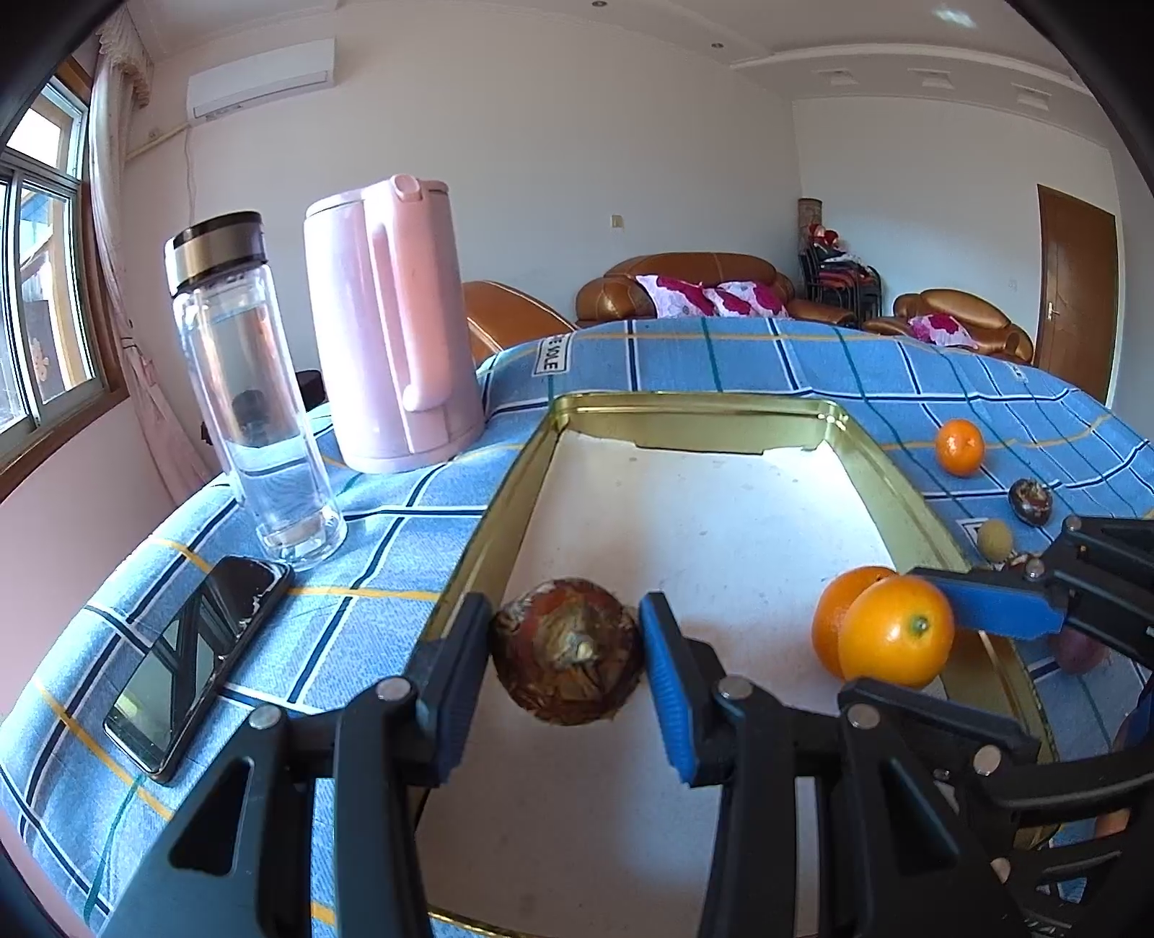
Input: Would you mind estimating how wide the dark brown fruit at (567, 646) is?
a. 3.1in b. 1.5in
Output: b. 1.5in
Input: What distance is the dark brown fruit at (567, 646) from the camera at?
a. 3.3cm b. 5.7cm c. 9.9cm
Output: c. 9.9cm
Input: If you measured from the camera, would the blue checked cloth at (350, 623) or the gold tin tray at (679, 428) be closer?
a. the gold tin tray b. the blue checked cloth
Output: b. the blue checked cloth
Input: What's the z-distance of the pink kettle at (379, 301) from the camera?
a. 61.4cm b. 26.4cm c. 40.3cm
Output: b. 26.4cm
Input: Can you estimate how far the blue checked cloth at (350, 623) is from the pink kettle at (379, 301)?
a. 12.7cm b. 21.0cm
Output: b. 21.0cm
